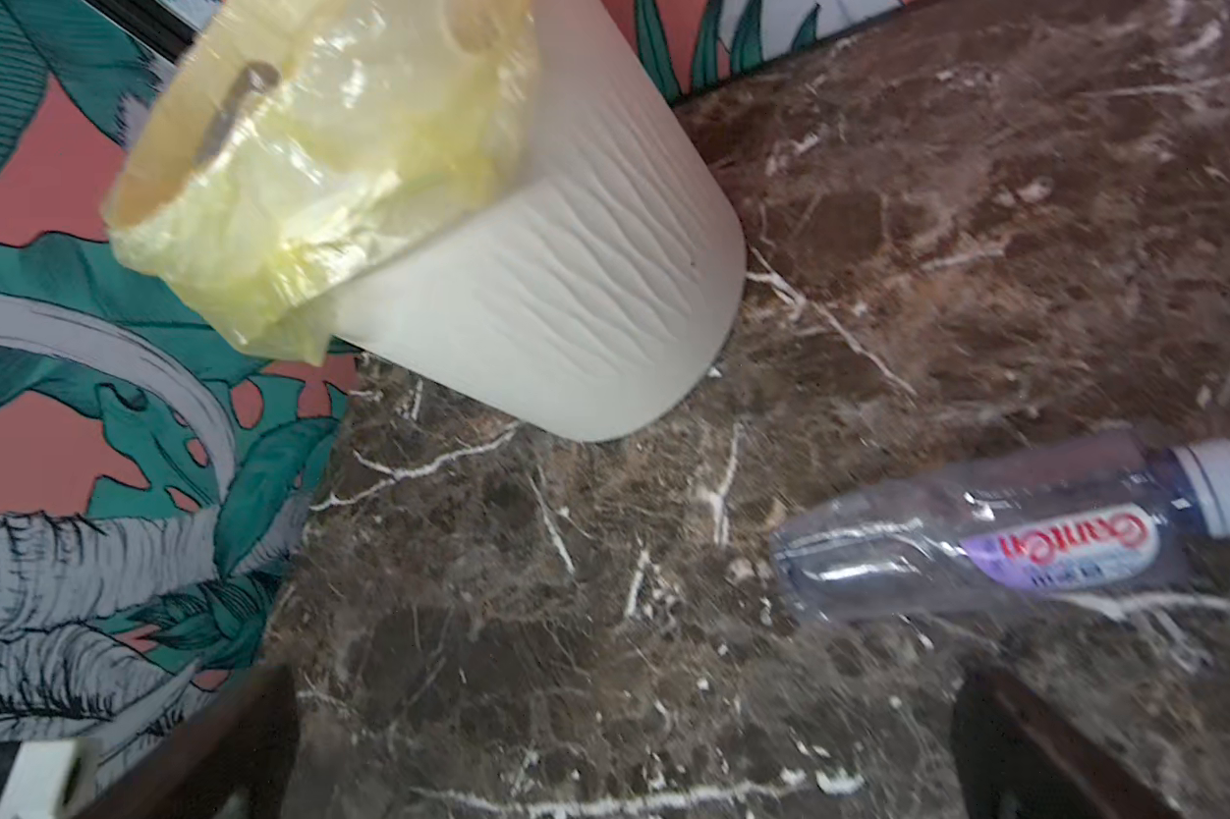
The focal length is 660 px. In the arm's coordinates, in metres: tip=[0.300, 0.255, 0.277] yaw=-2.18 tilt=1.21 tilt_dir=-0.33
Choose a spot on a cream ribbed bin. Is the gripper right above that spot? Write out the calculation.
Cream ribbed bin: at (562, 297)
Where the gripper would land: (1003, 797)
Offset right in the picture ≈ -0.117 m
Offset up in the picture ≈ 0.203 m
Picture right, in the arm's axes = (cos(yaw), sin(yaw)) = (cos(-2.18), sin(-2.18)) = (-0.572, -0.820)
Picture up, in the arm's axes = (-sin(yaw), cos(yaw)) = (0.820, -0.572)
Move = offset right × picture right + offset up × picture up = -0.117 × (-0.572, -0.820) + 0.203 × (0.820, -0.572) = (0.233, -0.020) m
Goal = tip + move = (0.300, 0.255) + (0.233, -0.020) = (0.533, 0.235) m
Length of the move = √(0.233² + (-0.020)²) = 0.234 m
Lined up (within 0.02 m)? 0.234 ≥ 0.02, so no
